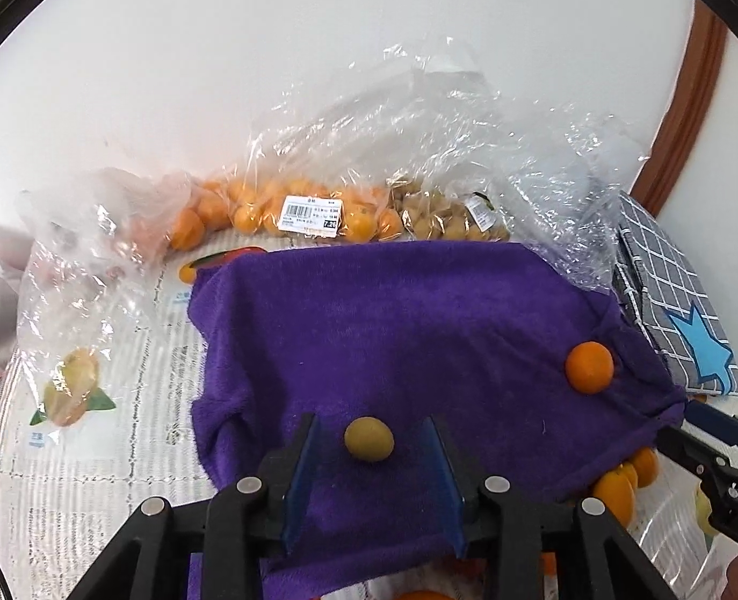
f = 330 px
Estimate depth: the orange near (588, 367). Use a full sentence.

The z-distance from the camera to the orange near (588, 367) is 19.8 cm.

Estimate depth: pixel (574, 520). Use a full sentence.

The z-distance from the camera to pixel (574, 520) is 5.7 cm.

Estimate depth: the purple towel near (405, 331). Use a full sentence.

The z-distance from the camera to the purple towel near (405, 331) is 23.6 cm.

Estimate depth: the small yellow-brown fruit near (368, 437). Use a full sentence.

The z-distance from the camera to the small yellow-brown fruit near (368, 437) is 15.5 cm.

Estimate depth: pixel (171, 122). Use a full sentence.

The z-distance from the camera to pixel (171, 122) is 28.1 cm.

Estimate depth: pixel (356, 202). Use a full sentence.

The z-distance from the camera to pixel (356, 202) is 30.6 cm.

